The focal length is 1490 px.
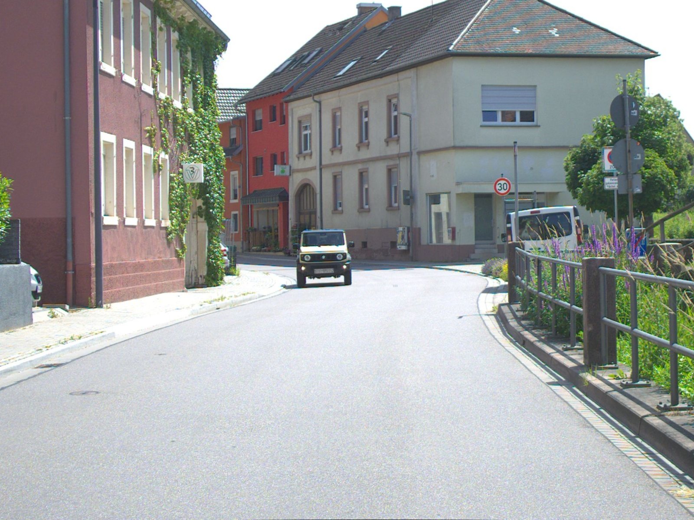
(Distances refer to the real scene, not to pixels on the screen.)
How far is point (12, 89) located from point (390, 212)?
42237 millimetres

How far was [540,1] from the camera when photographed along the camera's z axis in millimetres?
65840

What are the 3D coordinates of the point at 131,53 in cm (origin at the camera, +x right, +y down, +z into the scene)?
(-460, -437, 3178)

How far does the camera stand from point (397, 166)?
69166 mm

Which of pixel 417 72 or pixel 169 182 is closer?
pixel 169 182

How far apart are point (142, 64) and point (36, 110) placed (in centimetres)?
480

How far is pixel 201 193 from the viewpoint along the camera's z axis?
39381 millimetres

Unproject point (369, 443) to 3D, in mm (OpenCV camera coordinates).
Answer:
(163, 1308, 10636)

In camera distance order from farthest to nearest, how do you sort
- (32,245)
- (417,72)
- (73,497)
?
(417,72) > (32,245) > (73,497)

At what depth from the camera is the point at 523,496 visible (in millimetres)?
8485

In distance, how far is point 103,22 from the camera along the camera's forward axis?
96.0ft

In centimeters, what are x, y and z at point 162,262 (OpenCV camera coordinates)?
(-430, 6, 3478)

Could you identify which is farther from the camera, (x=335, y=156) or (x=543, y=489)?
(x=335, y=156)

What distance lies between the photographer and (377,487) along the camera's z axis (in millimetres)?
8853

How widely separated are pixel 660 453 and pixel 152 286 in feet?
79.4

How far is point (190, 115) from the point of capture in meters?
38.6

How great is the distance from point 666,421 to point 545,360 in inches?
249

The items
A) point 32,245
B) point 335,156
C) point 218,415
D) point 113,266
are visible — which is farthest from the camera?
point 335,156

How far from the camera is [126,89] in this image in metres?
31.3

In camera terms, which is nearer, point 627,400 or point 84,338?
point 627,400

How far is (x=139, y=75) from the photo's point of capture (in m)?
32.3

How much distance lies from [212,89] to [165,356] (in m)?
24.4

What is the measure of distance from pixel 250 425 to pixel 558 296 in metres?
8.85
